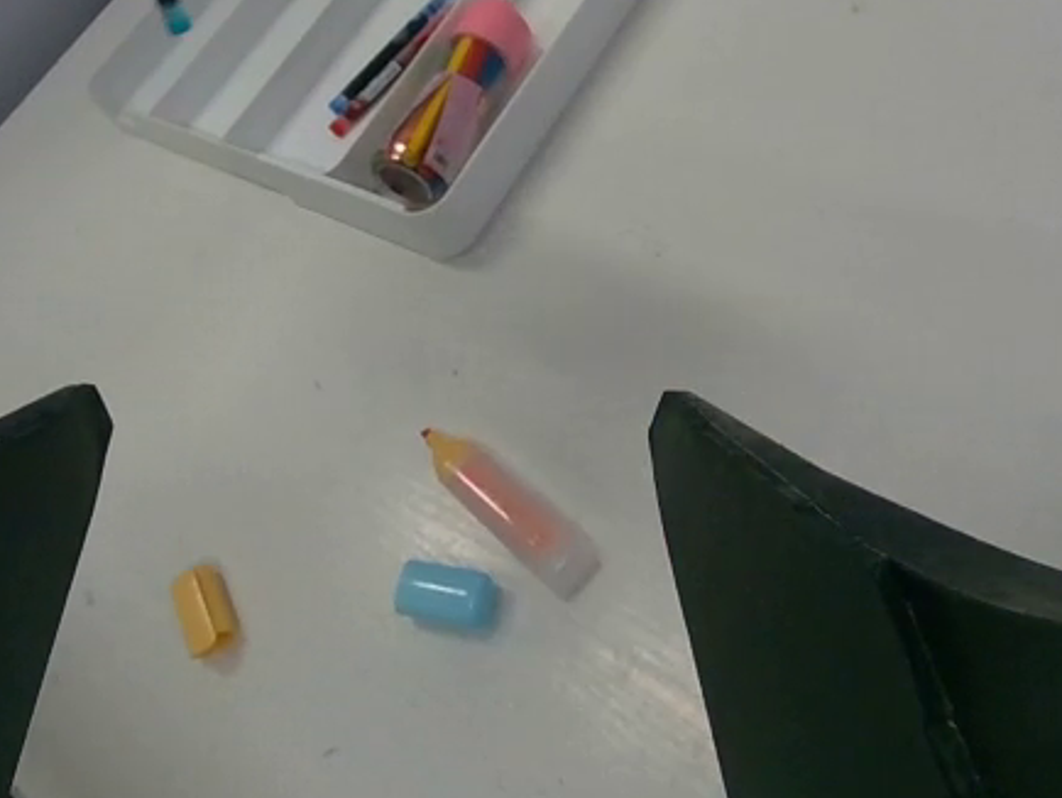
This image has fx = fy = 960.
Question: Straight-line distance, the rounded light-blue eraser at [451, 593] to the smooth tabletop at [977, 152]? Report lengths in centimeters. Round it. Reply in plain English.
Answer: The 3D distance between the rounded light-blue eraser at [451, 593] and the smooth tabletop at [977, 152] comes to 30 centimeters.

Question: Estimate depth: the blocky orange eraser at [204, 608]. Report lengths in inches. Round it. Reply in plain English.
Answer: Along the camera's viewing axis, the blocky orange eraser at [204, 608] is 18 inches out.

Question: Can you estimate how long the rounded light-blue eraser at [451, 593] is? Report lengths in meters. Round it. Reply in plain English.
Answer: At its longest, the rounded light-blue eraser at [451, 593] measures roughly 0.04 meters.

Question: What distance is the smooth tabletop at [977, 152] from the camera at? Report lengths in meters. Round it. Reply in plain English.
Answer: Measured from the camera, the smooth tabletop at [977, 152] is 0.42 meters away.

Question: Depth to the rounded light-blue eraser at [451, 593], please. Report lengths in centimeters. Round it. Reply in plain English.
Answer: Relative to the camera, the rounded light-blue eraser at [451, 593] sits at a depth of 40 centimeters.

